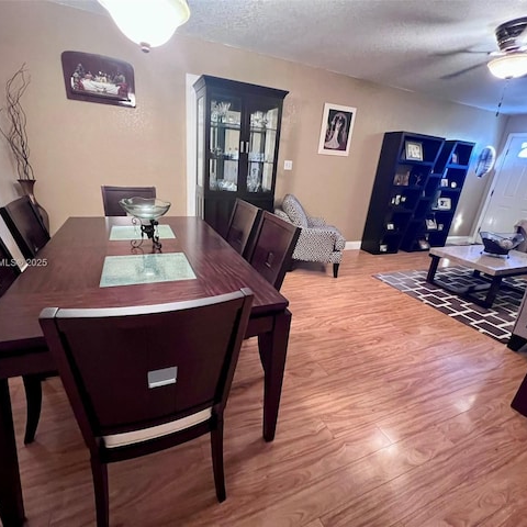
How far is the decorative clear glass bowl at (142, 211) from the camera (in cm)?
146.1
